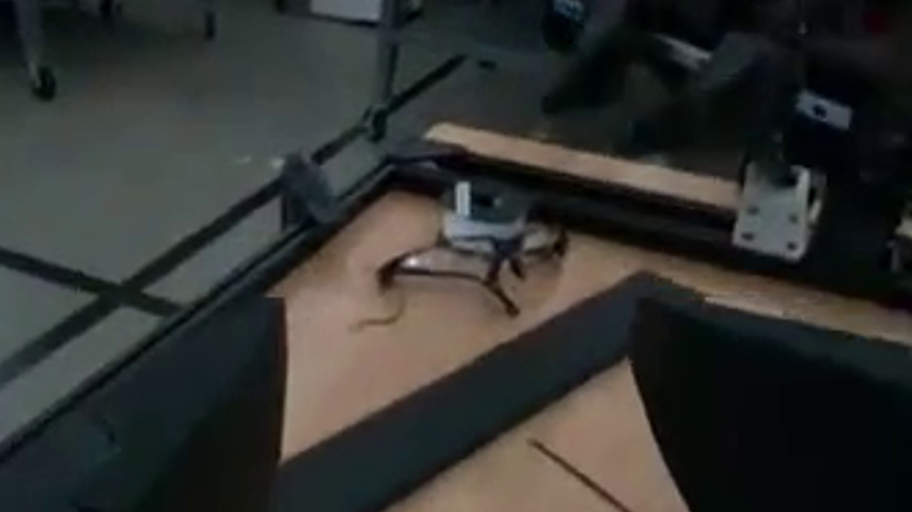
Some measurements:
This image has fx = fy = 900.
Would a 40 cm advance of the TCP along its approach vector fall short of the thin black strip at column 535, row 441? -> No.
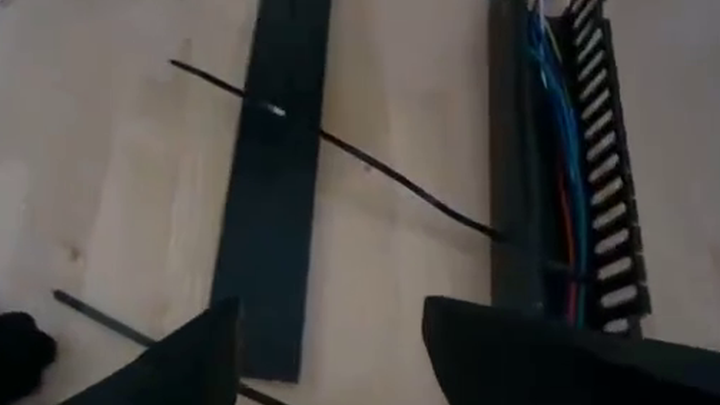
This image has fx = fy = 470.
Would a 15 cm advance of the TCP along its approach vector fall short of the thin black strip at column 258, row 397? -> No.
